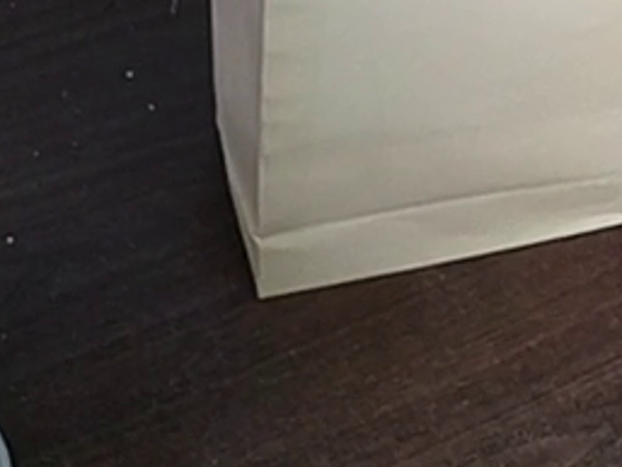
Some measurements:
When the spot at pixel <18, 245> and the spot at pixel <284, 8> are compared by camera distance, the farther is the spot at pixel <18, 245>.
The camera is separated from the spot at pixel <204, 168> by 43.0 cm.
Seen from the camera, the spot at pixel <303, 272> lies at a depth of 38.0 cm.
Going straight from the spot at pixel <284, 8> to the spot at pixel <303, 272> covers 17.0 cm.
The spot at pixel <569, 252> is at a depth of 41.5 cm.
The spot at pixel <291, 424> has a depth from the camera of 36.1 cm.
